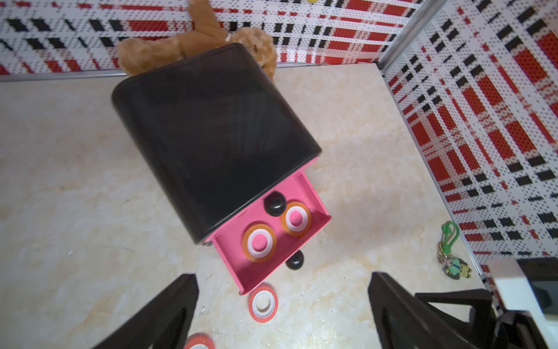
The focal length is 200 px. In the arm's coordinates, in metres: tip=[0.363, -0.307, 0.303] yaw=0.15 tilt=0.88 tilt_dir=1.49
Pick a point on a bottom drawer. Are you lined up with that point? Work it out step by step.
Bottom drawer: at (248, 272)
Spot straight below the gripper: (241, 265)
Gap right in the image ≈ 0.012 m
Gap up in the image ≈ -0.009 m
Image right, in the arm's axes = (cos(yaw), sin(yaw)) = (cos(0.15), sin(0.15)) = (0.989, 0.149)
Image up, in the arm's axes = (-sin(yaw), cos(yaw)) = (-0.149, 0.989)
Move = gap right · image right + gap up · image up = 0.012 · (0.989, 0.149) + (-0.009) · (-0.149, 0.989) = (0.013, -0.007) m
Target = tip + move = (0.363, -0.307) + (0.013, -0.007) = (0.376, -0.314) m
Length of the move = √(0.013² + (-0.007)²) = 0.015 m
Lined up (within 0.02 m)? 0.015 < 0.02, so yes
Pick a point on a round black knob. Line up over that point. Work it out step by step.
Round black knob: at (276, 201)
Spot straight below the gripper: (241, 265)
Gap right in the image ≈ 0.031 m
Gap up in the image ≈ 0.070 m
Image right, in the arm's axes = (cos(yaw), sin(yaw)) = (cos(0.15), sin(0.15)) = (0.989, 0.149)
Image up, in the arm's axes = (-sin(yaw), cos(yaw)) = (-0.149, 0.989)
Move = gap right · image right + gap up · image up = 0.031 · (0.989, 0.149) + 0.070 · (-0.149, 0.989) = (0.020, 0.074) m
Target = tip + move = (0.363, -0.307) + (0.020, 0.074) = (0.383, -0.233) m
Length of the move = √(0.020² + 0.074²) = 0.077 m
Lined up already (within 0.02 m)? 0.077 ≥ 0.02, so no
